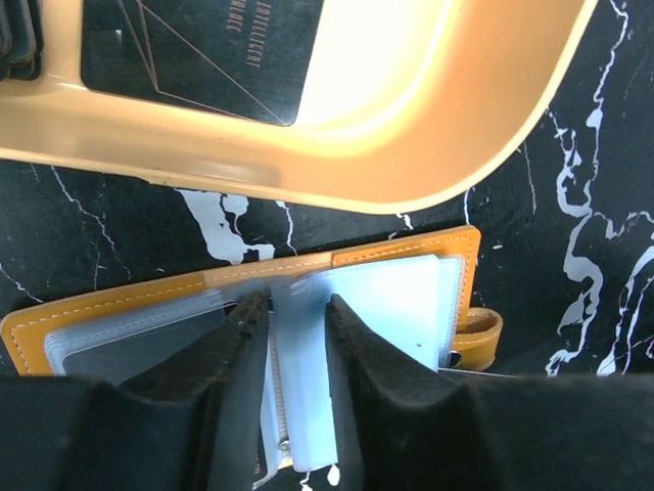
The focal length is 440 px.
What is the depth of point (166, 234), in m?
0.131
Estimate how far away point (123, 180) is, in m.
0.121
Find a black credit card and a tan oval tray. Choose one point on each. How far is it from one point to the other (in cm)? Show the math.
Black credit card: at (207, 55), depth ≈ 10.8 cm
Tan oval tray: at (436, 72), depth ≈ 12.3 cm
Difference across the image ≈ 6.1 cm
Depth difference = 12.3 - 10.8 = 1.5 cm
Total distance = √(difference across the image² + depth difference²) = √(6.1² + 1.5²) = 6.3 cm
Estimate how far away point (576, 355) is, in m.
0.229
